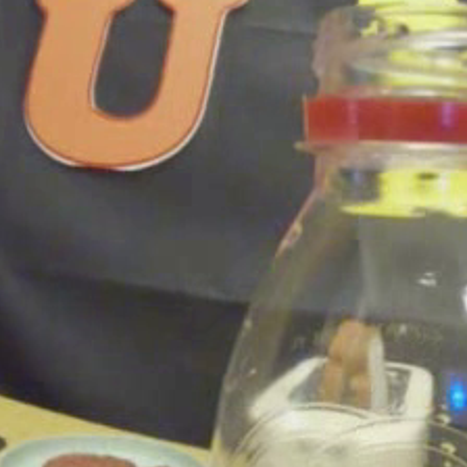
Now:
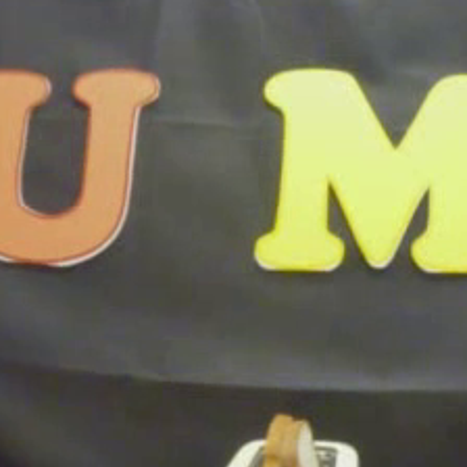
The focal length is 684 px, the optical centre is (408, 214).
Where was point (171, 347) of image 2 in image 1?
[236, 262]
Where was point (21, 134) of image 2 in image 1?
[101, 37]
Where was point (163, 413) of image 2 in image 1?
[219, 336]
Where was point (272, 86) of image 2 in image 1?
out of view
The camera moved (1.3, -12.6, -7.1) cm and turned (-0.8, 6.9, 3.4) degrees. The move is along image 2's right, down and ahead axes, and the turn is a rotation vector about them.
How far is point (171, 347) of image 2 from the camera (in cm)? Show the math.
In image 1: (236, 262)
Lens distortion: too large to triangulate
Depth by eye ≈ 82.0 cm
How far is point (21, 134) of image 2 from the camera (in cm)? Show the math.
In image 1: (101, 37)
Lens distortion: too large to triangulate
Depth by eye ≈ 84.4 cm
